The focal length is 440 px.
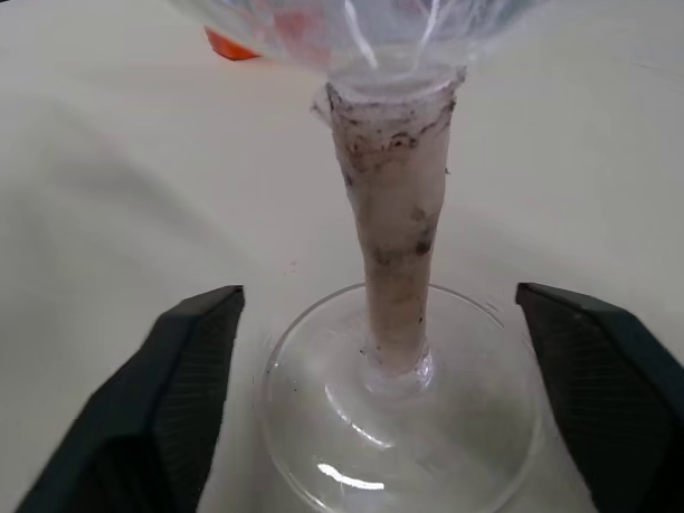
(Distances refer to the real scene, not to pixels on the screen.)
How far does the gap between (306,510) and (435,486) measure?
2.7 centimetres

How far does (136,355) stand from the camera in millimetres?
66

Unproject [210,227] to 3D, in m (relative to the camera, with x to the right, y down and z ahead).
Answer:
(-0.046, -0.010, 0.155)

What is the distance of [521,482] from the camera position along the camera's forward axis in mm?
87

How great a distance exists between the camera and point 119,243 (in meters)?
0.154

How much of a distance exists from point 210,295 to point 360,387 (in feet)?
0.136

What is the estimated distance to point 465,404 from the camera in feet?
0.327

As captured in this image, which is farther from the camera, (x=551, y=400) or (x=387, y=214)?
(x=551, y=400)

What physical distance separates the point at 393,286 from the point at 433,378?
0.124ft

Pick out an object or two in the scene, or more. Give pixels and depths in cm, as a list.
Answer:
- stem (395, 247): 7.0 cm

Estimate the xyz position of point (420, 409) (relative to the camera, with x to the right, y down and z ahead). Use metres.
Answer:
(0.018, 0.035, 0.100)

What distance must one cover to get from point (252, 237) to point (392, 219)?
9.0cm

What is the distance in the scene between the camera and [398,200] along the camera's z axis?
64 millimetres

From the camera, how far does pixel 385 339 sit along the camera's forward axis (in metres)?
0.096

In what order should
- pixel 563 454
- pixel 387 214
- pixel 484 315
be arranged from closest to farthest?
pixel 387 214
pixel 563 454
pixel 484 315

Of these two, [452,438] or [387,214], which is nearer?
[387,214]

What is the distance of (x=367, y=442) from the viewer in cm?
9.7

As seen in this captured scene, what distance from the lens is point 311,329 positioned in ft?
0.389
